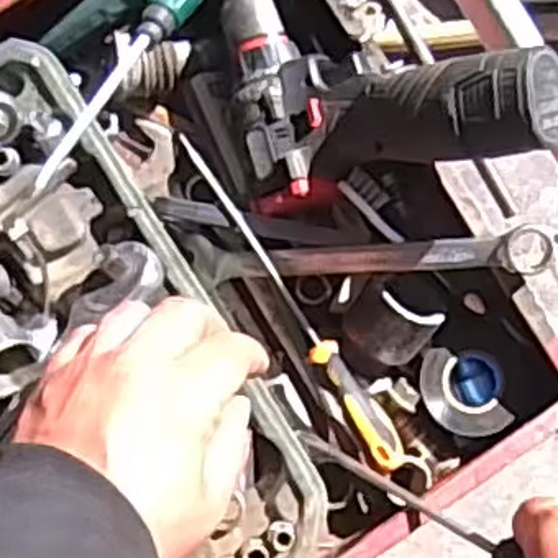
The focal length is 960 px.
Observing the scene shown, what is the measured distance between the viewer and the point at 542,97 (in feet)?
1.51

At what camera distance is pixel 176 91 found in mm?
606

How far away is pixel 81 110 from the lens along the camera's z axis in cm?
55.8

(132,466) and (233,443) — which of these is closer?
(132,466)

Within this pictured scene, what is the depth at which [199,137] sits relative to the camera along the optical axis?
1.981 ft

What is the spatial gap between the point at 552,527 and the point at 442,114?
0.20m

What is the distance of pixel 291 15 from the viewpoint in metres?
0.57

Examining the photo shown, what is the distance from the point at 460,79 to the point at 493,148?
1.49 inches

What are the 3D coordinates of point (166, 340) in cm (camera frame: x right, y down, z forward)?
(-5.2, 2.8, 45.2)

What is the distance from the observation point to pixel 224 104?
1.943ft

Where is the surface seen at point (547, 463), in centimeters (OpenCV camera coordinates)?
(38.1, 26.3, 134.3)

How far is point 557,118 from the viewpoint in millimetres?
464

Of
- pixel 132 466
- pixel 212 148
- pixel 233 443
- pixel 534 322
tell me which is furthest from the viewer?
pixel 212 148

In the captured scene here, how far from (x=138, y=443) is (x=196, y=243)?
0.664 ft

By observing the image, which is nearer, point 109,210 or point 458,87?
point 458,87

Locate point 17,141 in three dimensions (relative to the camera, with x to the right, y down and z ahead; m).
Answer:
(-0.150, -0.079, 0.564)

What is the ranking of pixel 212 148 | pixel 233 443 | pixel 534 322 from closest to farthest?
1. pixel 233 443
2. pixel 534 322
3. pixel 212 148

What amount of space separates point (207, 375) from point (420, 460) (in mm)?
189

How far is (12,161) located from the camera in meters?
0.56

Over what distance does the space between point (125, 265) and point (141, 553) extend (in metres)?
0.18

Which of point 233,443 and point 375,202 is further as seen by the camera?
point 375,202

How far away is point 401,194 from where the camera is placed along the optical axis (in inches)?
22.78

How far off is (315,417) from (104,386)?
0.676ft
